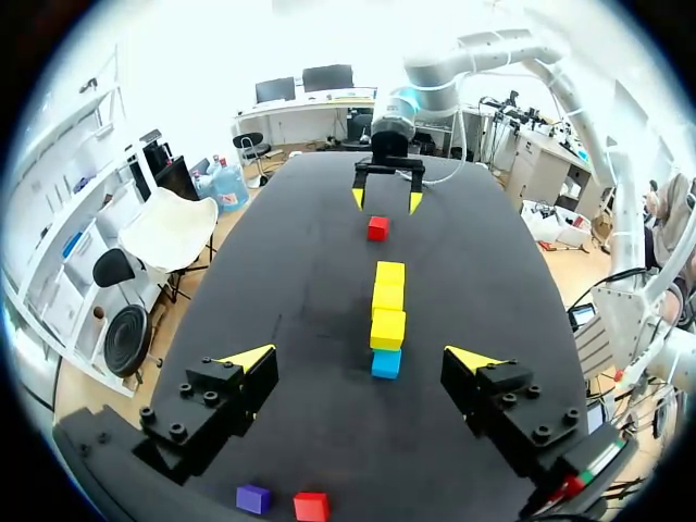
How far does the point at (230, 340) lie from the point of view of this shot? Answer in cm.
28.3 cm.
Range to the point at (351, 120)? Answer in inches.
79.0 in.
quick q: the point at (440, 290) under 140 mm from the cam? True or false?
False.
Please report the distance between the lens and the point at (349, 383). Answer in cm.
25.1 cm.
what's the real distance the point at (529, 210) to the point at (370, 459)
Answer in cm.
206.3 cm.
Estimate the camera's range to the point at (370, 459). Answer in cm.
18.7 cm.
